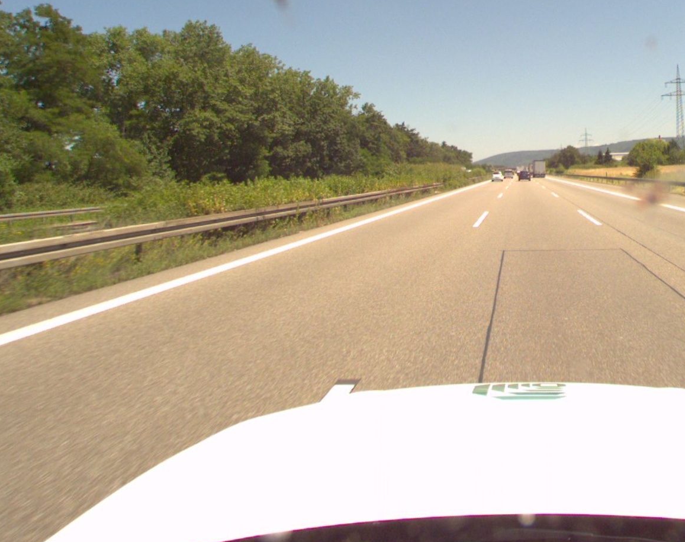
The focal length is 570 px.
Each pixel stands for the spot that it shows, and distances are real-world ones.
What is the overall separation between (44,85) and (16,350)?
164 ft

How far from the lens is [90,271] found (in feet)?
31.0

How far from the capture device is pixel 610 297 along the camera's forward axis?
253 inches

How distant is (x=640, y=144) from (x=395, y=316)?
5779 cm

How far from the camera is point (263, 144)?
7054 cm

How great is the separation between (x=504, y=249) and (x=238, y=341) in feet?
21.6

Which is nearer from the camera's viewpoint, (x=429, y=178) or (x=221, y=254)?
(x=221, y=254)

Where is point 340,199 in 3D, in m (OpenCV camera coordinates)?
(0.06, -2.48, 21.17)

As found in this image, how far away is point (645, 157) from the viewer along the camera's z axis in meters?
53.9

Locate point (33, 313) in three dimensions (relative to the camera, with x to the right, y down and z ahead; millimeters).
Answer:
(-3284, 363, 7969)

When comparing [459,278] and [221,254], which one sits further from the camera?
[221,254]

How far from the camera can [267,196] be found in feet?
51.1

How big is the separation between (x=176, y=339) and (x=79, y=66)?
1988 inches

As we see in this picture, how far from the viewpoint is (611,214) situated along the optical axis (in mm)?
17605

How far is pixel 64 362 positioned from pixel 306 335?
188cm

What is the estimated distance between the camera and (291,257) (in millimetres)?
11380

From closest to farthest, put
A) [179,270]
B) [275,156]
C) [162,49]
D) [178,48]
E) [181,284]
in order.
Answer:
[181,284]
[179,270]
[162,49]
[178,48]
[275,156]

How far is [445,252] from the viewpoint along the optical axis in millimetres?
10847

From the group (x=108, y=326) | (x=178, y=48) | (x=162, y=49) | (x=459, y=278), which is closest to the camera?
(x=108, y=326)

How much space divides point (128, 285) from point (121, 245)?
4.94 ft

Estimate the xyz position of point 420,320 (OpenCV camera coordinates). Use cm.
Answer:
(84, 52, 617)

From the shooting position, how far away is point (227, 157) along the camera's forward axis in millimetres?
68438

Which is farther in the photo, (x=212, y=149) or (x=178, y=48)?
(x=178, y=48)
